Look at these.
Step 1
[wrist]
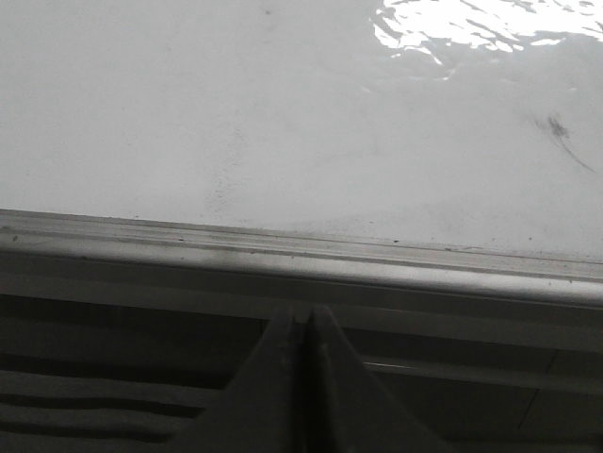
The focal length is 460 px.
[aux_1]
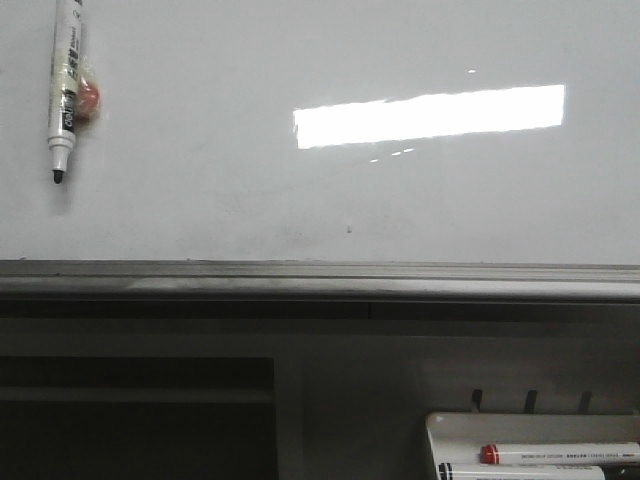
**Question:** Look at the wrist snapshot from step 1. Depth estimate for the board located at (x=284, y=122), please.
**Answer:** around 225 millimeters

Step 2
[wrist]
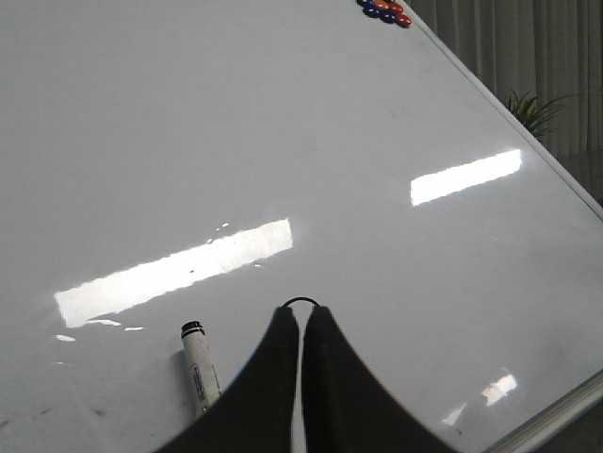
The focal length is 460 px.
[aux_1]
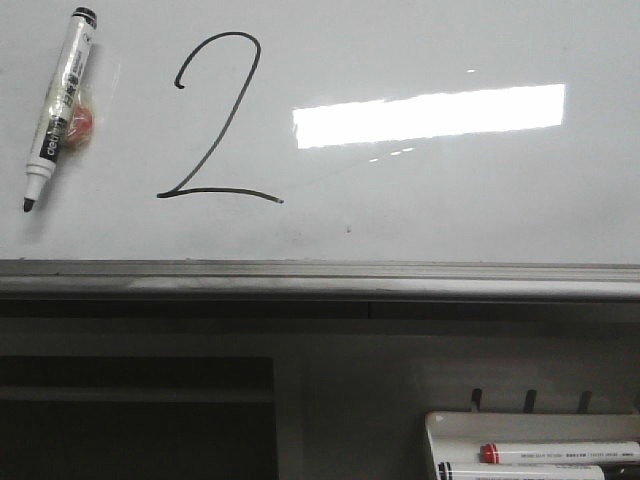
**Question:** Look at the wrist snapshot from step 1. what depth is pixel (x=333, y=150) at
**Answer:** around 222 millimeters

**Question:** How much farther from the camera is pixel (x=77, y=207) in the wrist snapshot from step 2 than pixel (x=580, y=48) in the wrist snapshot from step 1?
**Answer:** 152 millimeters

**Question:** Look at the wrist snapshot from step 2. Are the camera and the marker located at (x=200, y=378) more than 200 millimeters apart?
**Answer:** yes

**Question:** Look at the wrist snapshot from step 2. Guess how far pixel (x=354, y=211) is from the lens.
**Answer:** around 457 millimeters

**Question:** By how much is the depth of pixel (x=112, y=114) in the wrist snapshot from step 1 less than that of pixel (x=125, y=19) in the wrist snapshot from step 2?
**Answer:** 284 millimeters

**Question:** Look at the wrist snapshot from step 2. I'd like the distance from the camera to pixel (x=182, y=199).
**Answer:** around 400 millimeters

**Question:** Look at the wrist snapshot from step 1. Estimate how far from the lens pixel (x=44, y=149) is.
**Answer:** around 236 millimeters

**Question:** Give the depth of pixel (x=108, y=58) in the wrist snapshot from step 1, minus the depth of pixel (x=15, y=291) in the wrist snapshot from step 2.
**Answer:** -79 millimeters

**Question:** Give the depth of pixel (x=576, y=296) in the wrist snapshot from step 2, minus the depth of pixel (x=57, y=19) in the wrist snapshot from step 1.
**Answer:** 253 millimeters

